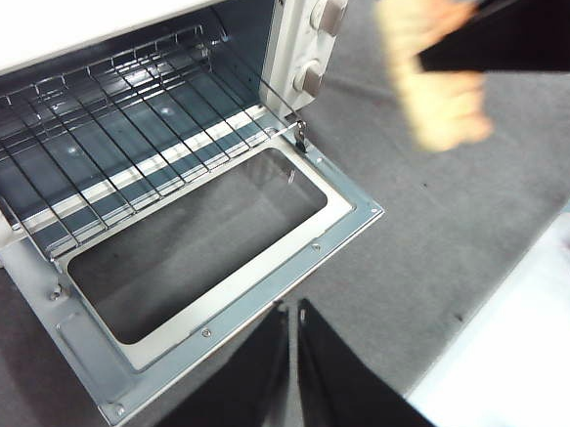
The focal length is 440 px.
How far do you reckon the lowered door at [340, 228] is from the point at [90, 327]? Write "can't see it" for anything that's not in the picture.
Between the lowered door at [340, 228] and the point at [90, 327], the distance is 0.221 m.
Depth estimate for the point at [87, 296], please.
The camera is separated from the point at [87, 296] by 0.376 m.
How far is the point at [249, 269] away from the point at [18, 282]?
The distance of the point at [249, 269] from the point at [18, 282] is about 0.172 m.
